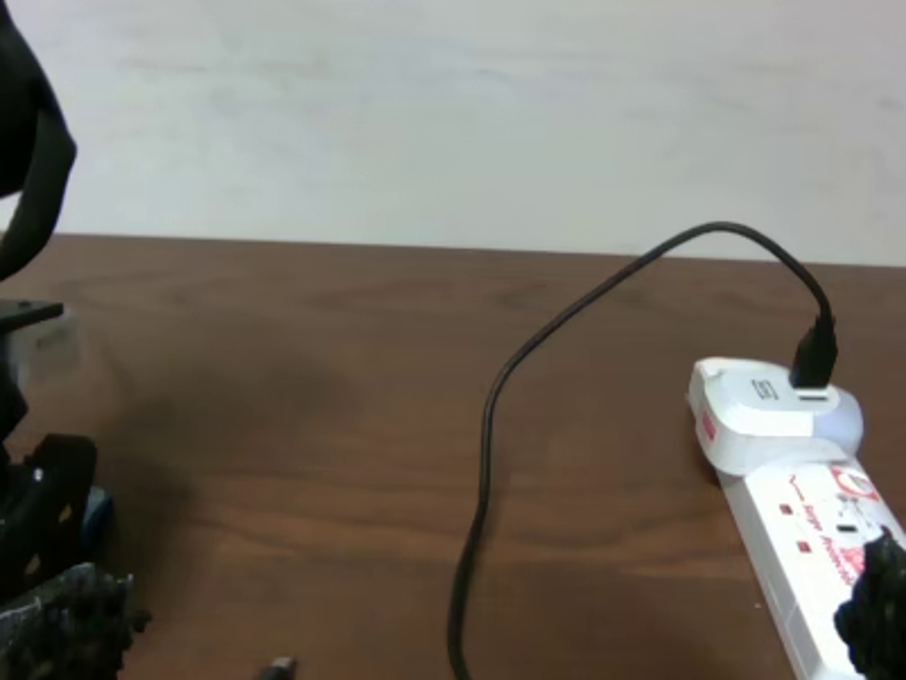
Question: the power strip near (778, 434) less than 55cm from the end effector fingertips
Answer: yes

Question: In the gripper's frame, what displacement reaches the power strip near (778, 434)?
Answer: 13.7cm to the right, then 9.4cm down, then 21.3cm forward

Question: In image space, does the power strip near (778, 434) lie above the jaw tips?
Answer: yes

